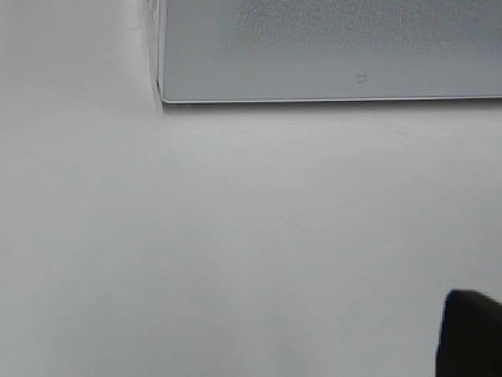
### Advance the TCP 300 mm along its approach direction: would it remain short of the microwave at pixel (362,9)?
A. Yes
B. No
A. Yes

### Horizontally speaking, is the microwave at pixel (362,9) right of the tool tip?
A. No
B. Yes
B. Yes

